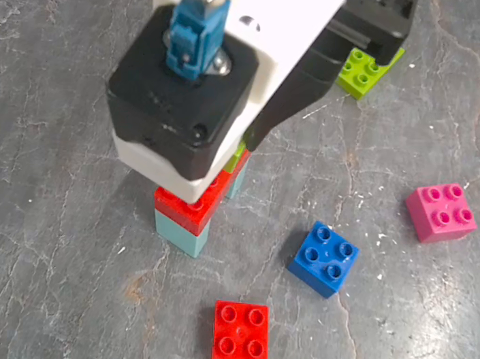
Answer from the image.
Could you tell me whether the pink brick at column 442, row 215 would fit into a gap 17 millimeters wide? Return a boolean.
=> false
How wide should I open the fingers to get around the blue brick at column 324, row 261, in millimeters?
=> 32
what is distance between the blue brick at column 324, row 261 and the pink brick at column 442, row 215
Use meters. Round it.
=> 0.09
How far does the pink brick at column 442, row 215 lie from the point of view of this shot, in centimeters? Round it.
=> 31
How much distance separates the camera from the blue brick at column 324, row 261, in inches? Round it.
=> 11
